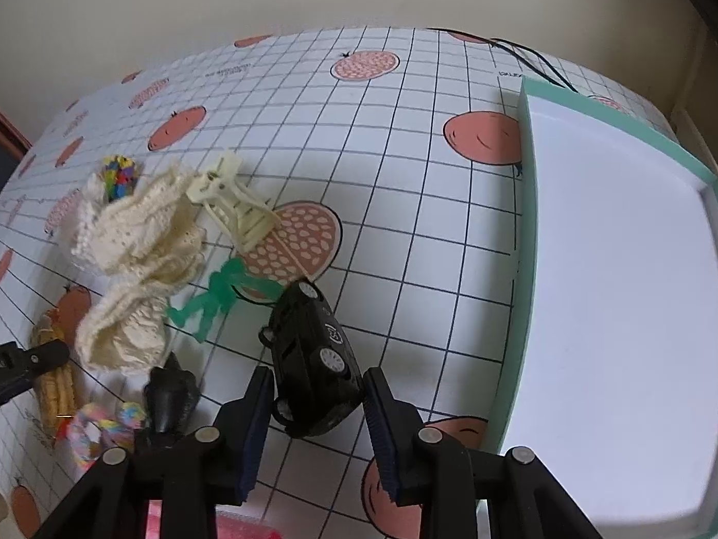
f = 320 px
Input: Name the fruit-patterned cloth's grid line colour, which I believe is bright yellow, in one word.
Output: Black
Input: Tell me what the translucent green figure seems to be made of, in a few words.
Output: Soft plastic or rubber
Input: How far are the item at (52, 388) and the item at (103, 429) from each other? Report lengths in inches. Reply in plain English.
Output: A string stretched from the item at (52, 388) to the item at (103, 429) would measure 2.6 inches.
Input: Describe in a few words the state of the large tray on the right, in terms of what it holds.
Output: Empty
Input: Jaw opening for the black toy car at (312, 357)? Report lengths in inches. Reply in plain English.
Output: The black toy car at (312, 357) is roughly 1.2 inches across.
